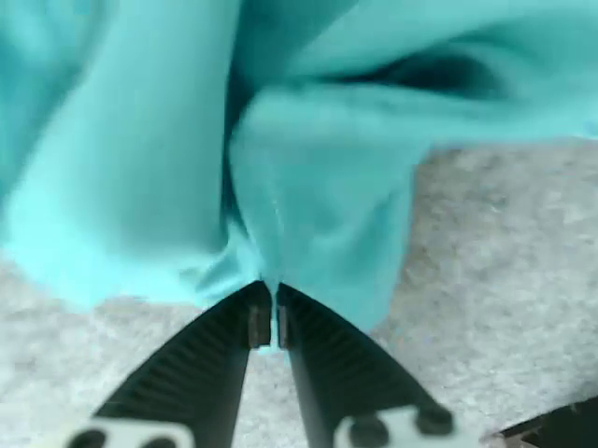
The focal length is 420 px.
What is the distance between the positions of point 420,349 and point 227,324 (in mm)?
125

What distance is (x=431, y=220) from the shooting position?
0.460ft

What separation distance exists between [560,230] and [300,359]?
0.10m

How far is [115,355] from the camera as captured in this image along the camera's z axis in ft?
0.65

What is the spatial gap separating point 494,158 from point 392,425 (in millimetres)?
83

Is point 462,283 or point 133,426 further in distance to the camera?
point 462,283

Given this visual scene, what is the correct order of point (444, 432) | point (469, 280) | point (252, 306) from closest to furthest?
point (444, 432)
point (252, 306)
point (469, 280)

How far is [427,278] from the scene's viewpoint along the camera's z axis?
164 millimetres

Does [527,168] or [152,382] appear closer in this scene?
[152,382]

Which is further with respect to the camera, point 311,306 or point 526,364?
point 526,364

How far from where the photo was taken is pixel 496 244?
14.9 cm

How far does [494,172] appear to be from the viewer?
0.417 ft

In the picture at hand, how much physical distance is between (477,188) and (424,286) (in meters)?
0.05

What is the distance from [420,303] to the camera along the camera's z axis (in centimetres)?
17.7

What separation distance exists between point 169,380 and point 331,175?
0.07 metres

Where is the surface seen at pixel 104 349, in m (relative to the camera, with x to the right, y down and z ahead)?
(-0.085, 0.059, 0.196)

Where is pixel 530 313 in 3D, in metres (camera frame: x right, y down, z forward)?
(0.104, 0.040, 0.185)

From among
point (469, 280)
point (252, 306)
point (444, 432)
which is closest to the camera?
point (444, 432)

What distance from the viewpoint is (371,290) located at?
15.2cm

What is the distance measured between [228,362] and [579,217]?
0.12 meters

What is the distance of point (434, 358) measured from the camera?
0.21 metres

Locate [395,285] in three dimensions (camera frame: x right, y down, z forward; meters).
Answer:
(0.039, 0.024, 0.159)

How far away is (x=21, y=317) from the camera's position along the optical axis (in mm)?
176
